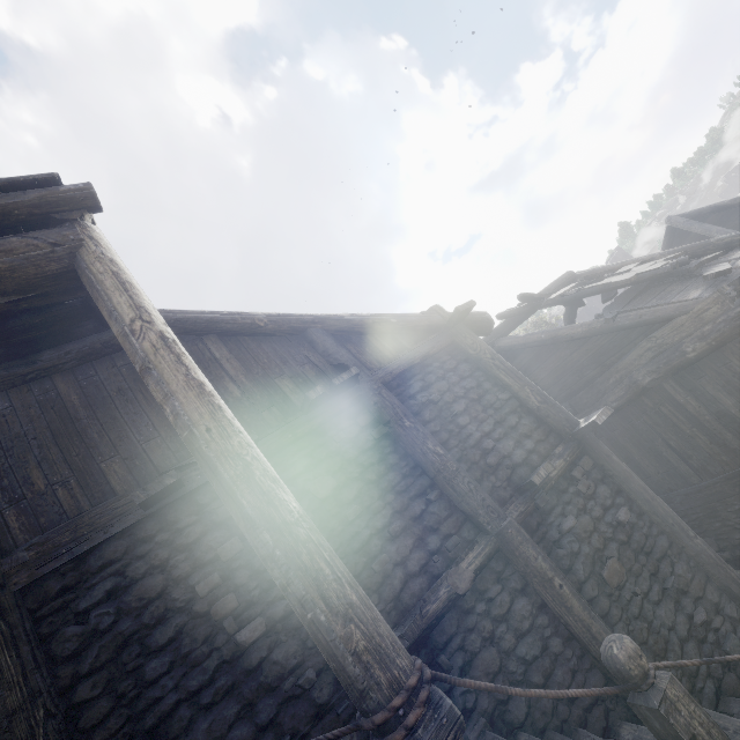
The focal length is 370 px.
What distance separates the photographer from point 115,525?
13.8ft

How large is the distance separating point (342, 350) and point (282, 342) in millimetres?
1031

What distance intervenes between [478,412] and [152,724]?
17.9 ft

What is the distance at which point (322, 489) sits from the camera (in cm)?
499

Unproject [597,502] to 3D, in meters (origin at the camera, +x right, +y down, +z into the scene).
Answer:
(3.55, 2.07, 5.77)

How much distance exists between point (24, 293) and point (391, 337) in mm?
5041

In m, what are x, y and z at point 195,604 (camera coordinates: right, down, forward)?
(-1.89, 2.54, 4.02)

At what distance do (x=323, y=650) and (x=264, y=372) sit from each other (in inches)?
164

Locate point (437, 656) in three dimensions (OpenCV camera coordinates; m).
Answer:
(0.77, 3.26, 4.22)

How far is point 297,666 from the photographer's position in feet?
12.9

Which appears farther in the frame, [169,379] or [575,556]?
[575,556]

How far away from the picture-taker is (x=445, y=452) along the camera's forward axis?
5.59 metres

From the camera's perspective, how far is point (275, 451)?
201 inches

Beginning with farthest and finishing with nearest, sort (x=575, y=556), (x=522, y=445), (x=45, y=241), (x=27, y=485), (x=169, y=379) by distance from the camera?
(x=522, y=445) > (x=575, y=556) > (x=27, y=485) > (x=45, y=241) > (x=169, y=379)

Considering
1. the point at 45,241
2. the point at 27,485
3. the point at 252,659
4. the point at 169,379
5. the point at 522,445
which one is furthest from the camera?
the point at 522,445

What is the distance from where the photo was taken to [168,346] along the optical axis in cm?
320

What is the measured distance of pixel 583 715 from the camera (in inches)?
166

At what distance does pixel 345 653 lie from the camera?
228cm

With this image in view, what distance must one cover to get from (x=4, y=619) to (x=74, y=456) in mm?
1673

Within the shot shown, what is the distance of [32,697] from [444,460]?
4906 mm

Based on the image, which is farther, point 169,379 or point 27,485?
point 27,485

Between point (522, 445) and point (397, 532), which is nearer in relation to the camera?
point (397, 532)

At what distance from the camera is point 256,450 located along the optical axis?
2928 mm
